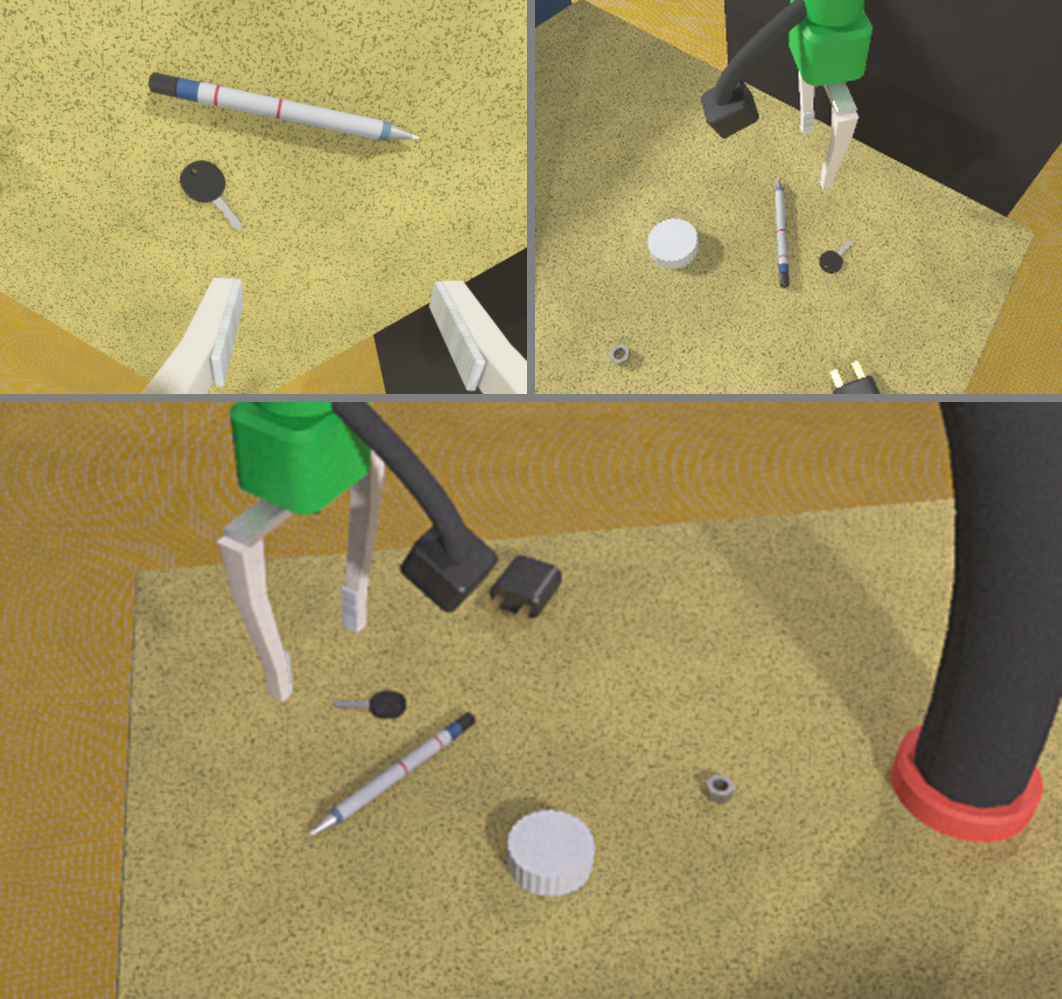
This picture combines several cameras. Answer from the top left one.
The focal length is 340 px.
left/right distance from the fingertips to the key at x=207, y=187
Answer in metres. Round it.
Looks like 0.07m to the left.
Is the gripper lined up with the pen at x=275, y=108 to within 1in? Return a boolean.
false
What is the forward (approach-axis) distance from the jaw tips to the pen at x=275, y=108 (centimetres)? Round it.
9cm.
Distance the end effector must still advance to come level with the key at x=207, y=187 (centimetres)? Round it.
The key at x=207, y=187: 9cm.
